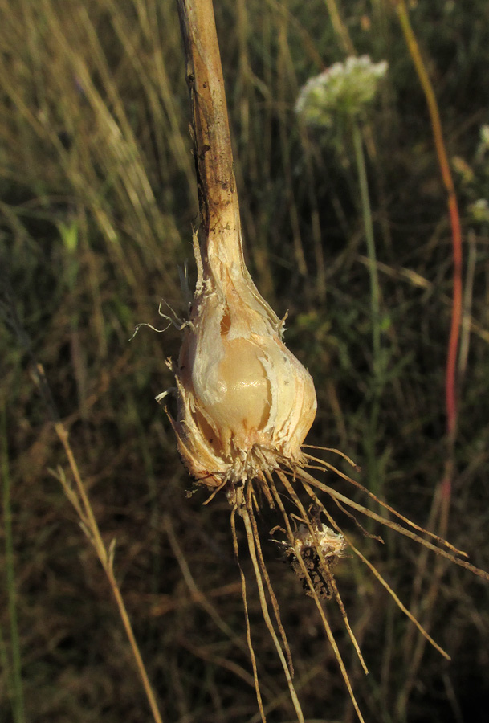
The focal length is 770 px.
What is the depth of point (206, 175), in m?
0.233
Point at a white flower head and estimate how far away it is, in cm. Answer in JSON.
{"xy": [340, 91], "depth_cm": 40.8}
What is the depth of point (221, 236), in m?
0.243
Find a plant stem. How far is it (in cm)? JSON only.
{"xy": [374, 304], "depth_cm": 42.2}
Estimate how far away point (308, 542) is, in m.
0.250
